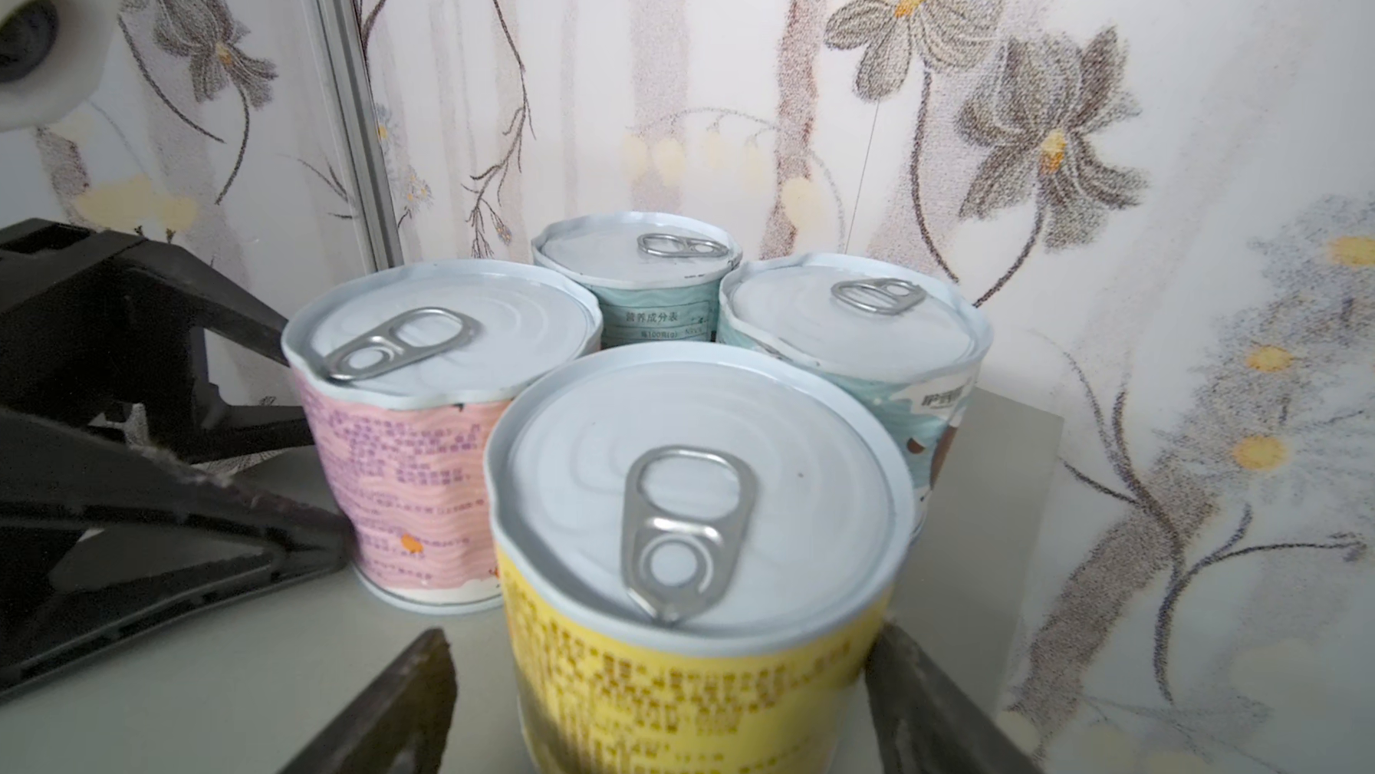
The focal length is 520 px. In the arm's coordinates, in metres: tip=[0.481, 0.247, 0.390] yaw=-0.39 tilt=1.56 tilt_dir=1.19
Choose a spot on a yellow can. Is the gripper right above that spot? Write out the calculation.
Yellow can: pixel (691, 559)
Spot straight below the gripper: (653, 660)
Offset right in the image ≈ 0.004 m
Offset up in the image ≈ -0.005 m, after correcting for the viewing angle (in raw pixels, the point is above the landing spot)
Image right, in the arm's axes = (cos(yaw), sin(yaw)) = (cos(-0.39), sin(-0.39)) = (0.925, -0.380)
Image up, in the arm's axes = (-sin(yaw), cos(yaw)) = (0.380, 0.925)
Move = offset right * image right + offset up * image up = 0.004 * (0.925, -0.380) + (-0.005) * (0.380, 0.925) = (0.002, -0.006) m
New position = tip + move = (0.481, 0.247) + (0.002, -0.006) = (0.483, 0.241) m
Distance to move = sqrt(0.002^2 + (-0.006)^2) = 0.006 m
Lined up (within 0.02 m)? 0.006 < 0.02, so yes
